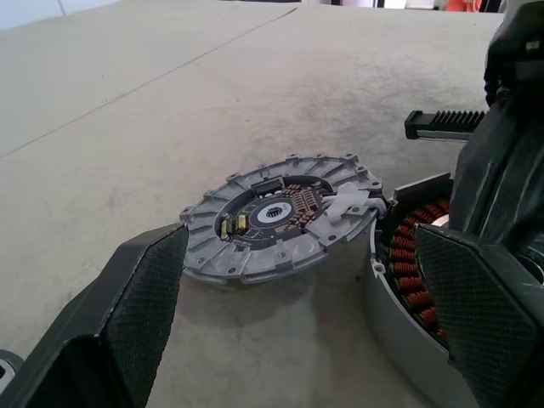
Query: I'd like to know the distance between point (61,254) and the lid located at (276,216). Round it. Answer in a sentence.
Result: It comes to 0.10 metres.
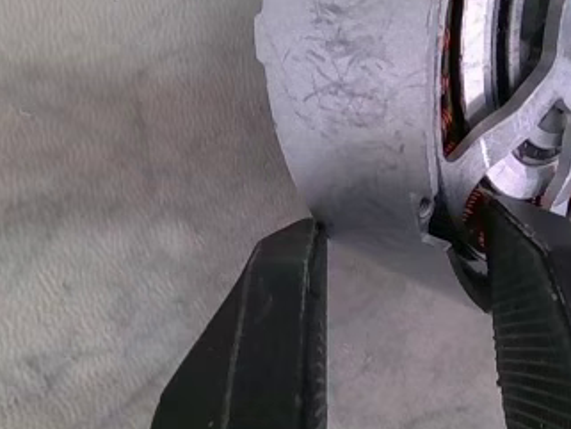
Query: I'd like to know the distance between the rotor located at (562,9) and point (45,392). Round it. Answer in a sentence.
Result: It comes to 0.09 metres.
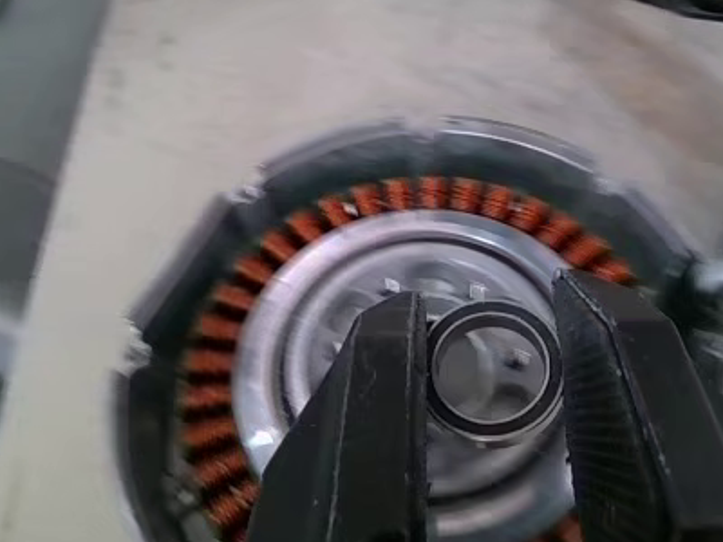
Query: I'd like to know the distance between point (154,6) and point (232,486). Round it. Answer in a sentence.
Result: It comes to 0.14 metres.
